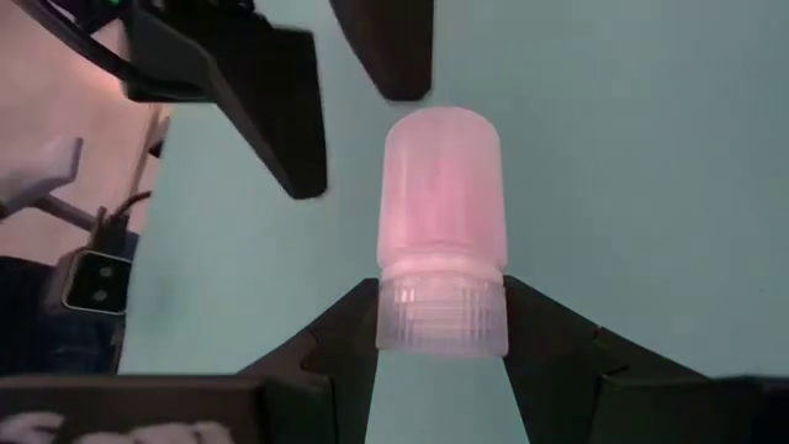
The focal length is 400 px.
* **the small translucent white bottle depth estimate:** 9.1 centimetres
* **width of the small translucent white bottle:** 3.1 centimetres
